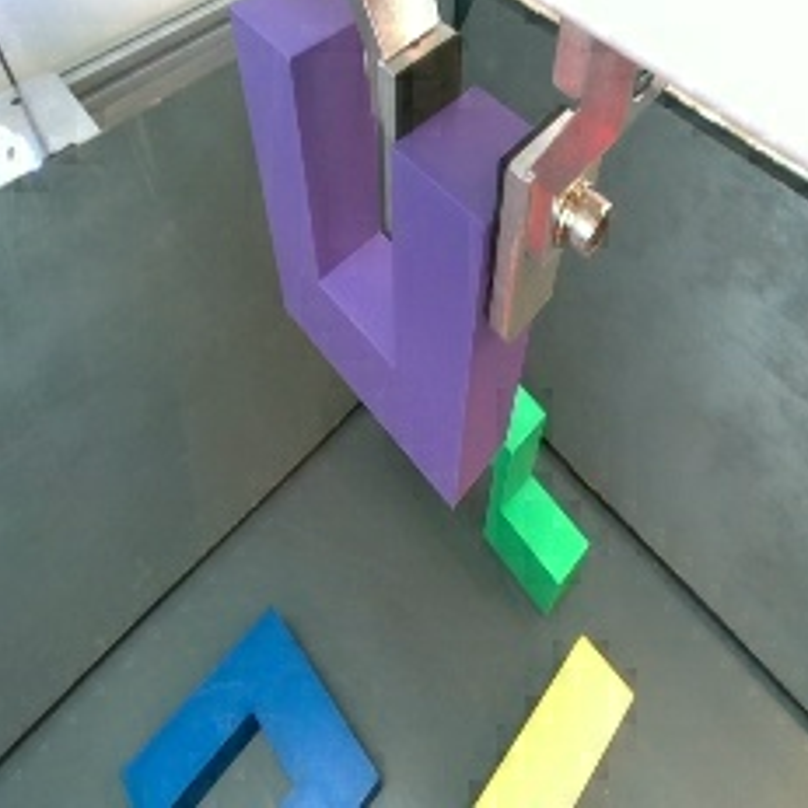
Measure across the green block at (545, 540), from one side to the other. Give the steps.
Actual size: about 4.8 cm
Edges: (511, 569), (567, 523)
Size in pixels = sqrt((567 - 511)^2 + (569 - 523)^2) = 72 px
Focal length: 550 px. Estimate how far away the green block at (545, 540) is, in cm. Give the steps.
Distance = focal length * actual size / size in pixels = 550 * 4.8 / 72 = 36.7 cm
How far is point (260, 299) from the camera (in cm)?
38.7
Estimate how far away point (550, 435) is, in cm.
42.2
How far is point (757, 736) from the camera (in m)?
0.336
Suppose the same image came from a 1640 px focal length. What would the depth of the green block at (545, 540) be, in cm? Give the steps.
Distance = focal length * actual size / size in pixels = 1640 * 4.8 / 72 = 109.3 cm
